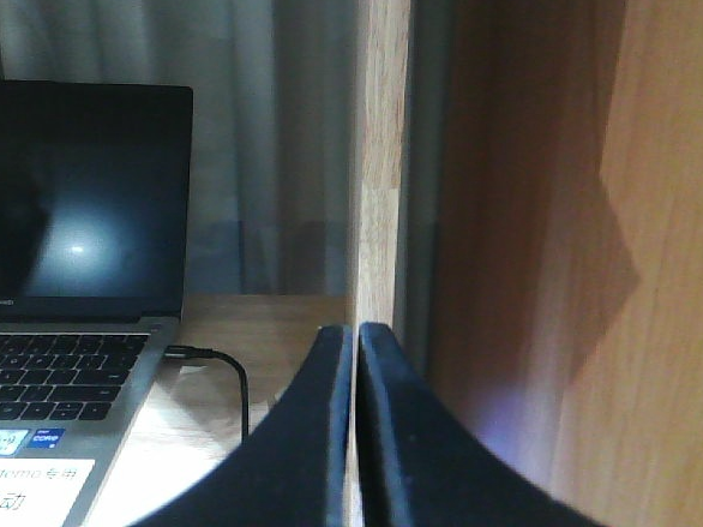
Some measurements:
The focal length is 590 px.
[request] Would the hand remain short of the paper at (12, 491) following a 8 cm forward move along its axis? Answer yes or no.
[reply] Yes
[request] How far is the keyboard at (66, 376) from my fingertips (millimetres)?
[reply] I estimate 383 mm.
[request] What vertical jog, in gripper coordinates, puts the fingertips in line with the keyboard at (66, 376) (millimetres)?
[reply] Go 190 mm down.
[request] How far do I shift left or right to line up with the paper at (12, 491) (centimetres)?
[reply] 18.2 cm to the left, roughly.
